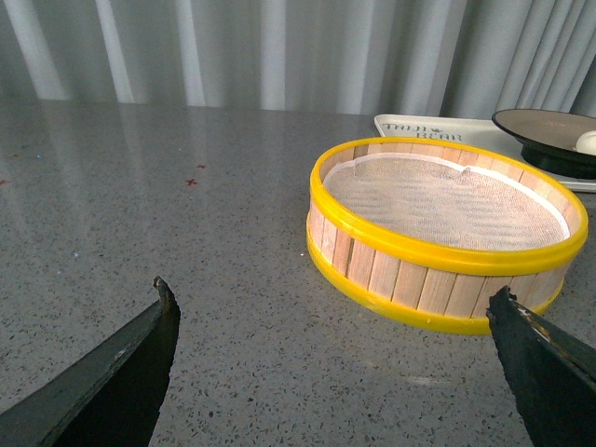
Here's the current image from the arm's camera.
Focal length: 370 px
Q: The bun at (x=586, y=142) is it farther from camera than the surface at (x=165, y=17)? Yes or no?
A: no
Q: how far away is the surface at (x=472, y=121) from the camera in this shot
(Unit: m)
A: around 0.697 metres
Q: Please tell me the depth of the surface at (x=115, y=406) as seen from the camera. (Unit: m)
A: around 0.071 metres
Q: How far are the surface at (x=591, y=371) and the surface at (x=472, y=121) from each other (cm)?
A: around 72.2 centimetres
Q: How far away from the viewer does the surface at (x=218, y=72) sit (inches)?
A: around 27.7 inches
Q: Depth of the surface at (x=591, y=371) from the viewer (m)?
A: around 0.070 metres
